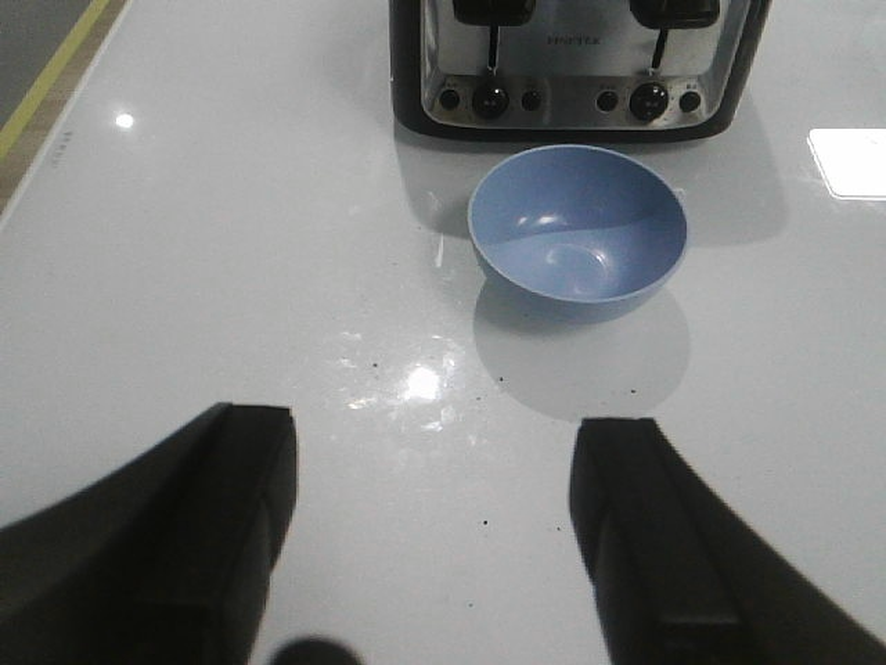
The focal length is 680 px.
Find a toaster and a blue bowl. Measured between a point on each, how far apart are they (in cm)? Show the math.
Toaster: pixel (576, 64), depth ≈ 48.6 cm
Blue bowl: pixel (579, 233), depth ≈ 47.9 cm
Offset in the image plane ≈ 12.1 cm
Depth offset = 48.6 - 47.9 = 0.7 cm
Distance = √(offset in the image plane² + depth offset²) = √(12.1² + 0.7²) = 12.1 cm
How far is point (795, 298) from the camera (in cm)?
44.7
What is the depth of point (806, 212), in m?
0.494
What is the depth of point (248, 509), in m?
0.090
